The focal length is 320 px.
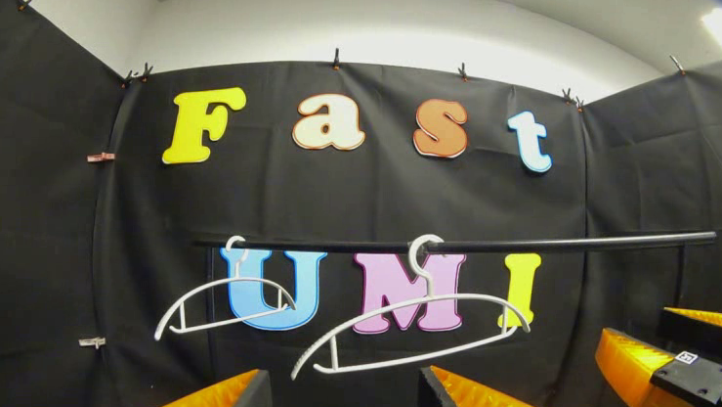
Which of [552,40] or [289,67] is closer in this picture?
[289,67]

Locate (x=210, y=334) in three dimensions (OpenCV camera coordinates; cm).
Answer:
(-45.8, 44.6, 79.6)

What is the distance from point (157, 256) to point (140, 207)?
205mm

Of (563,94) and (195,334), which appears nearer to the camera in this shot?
(195,334)

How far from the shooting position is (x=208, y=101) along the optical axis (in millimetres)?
1008

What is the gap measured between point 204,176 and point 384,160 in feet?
1.976

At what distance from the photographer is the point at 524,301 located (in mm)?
970

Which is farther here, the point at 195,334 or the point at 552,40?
the point at 552,40

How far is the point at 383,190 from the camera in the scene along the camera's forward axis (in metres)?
1.006

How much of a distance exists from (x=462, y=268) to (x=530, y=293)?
1.048 ft

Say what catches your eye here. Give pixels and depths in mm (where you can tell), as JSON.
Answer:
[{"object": "clothes rail", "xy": [461, 245], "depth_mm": 390}, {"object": "larger hanger", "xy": [414, 330]}, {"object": "smaller hanger", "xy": [225, 307]}]

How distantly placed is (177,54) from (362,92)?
0.966 m

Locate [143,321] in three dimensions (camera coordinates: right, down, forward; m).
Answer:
(-0.719, 0.428, 0.778)

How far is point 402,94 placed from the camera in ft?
3.629

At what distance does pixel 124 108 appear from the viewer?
3.097 feet

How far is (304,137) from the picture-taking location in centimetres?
102.5

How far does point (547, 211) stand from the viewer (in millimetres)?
1066

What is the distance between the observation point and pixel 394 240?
38.21 inches
